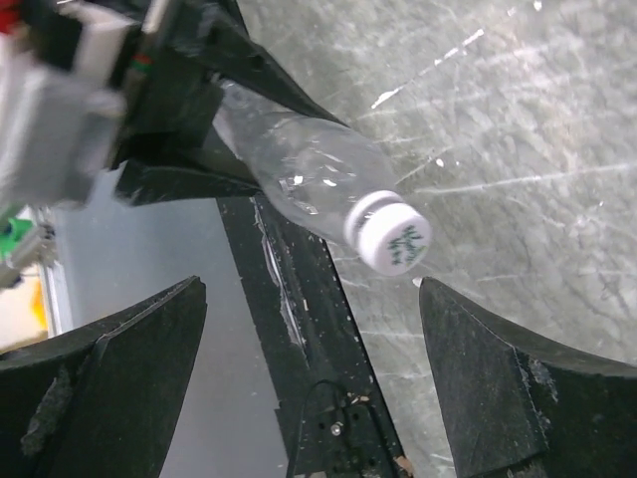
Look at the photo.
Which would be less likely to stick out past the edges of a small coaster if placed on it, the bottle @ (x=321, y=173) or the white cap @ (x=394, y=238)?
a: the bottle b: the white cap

b

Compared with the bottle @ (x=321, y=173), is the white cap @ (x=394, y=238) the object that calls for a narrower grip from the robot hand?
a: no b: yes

b

